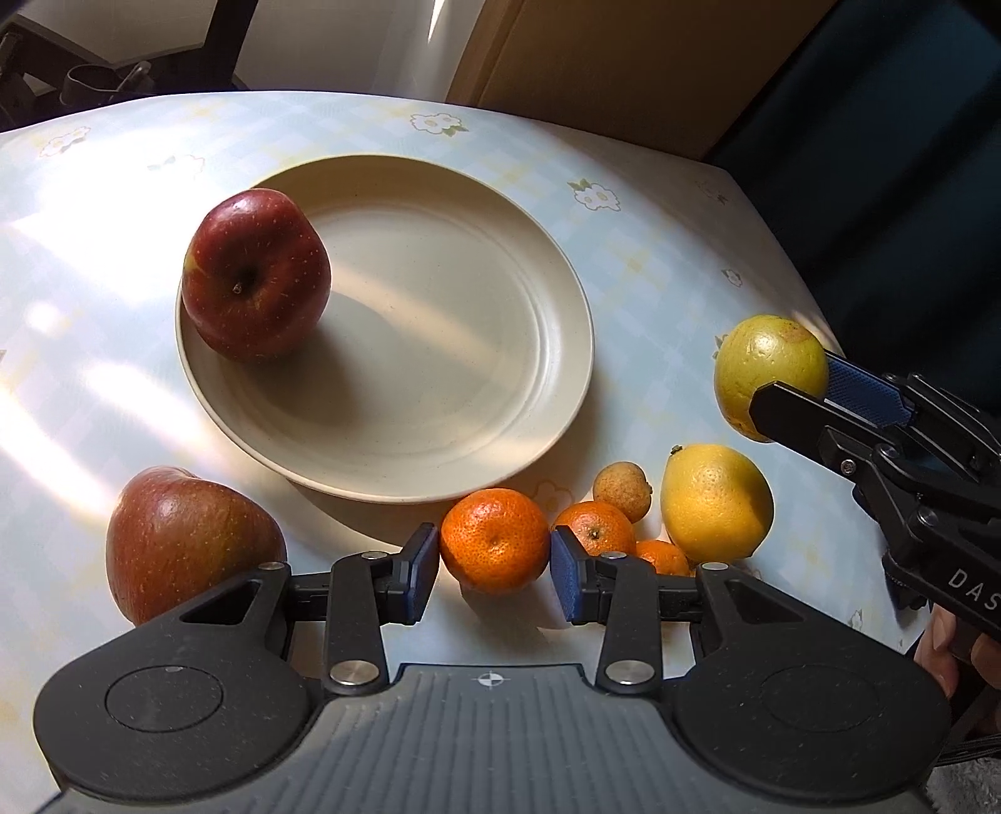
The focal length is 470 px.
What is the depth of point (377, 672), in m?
0.06
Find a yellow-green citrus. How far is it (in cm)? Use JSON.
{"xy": [765, 369], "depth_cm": 13.6}
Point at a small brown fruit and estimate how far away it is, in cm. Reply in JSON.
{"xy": [621, 491], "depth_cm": 19.9}
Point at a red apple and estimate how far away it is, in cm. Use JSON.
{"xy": [254, 275], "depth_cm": 14.3}
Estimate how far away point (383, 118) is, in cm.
28.8
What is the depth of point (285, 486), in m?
0.17
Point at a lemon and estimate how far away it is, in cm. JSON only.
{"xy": [717, 500], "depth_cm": 18.9}
